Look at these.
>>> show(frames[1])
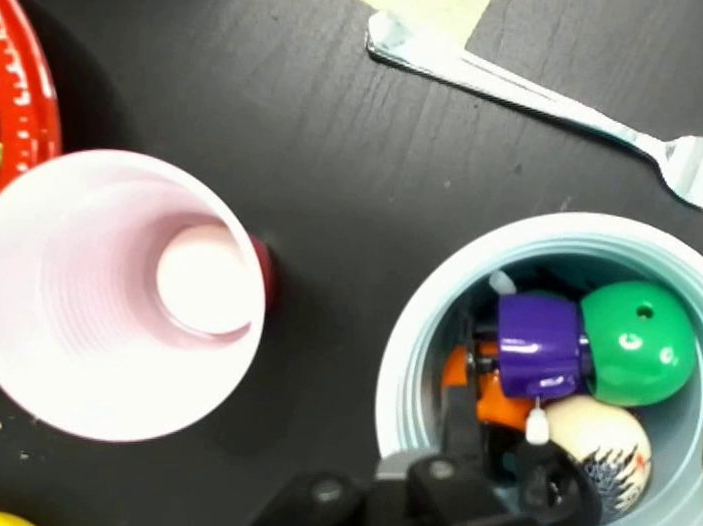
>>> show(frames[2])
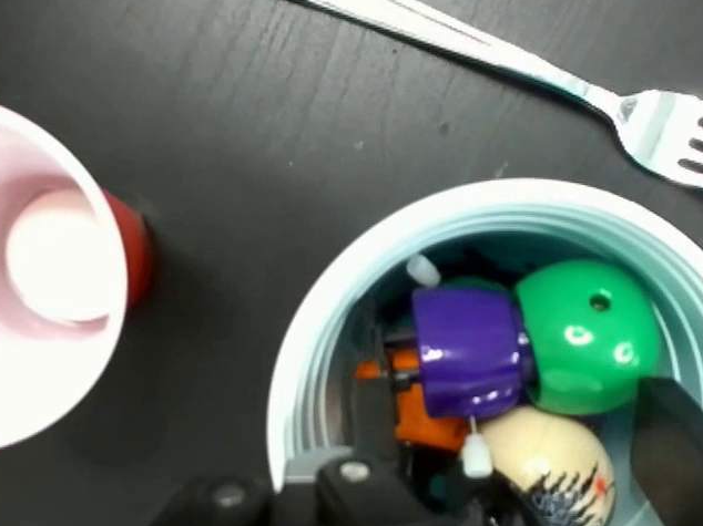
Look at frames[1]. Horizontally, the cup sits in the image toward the left.
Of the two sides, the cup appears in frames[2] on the right.
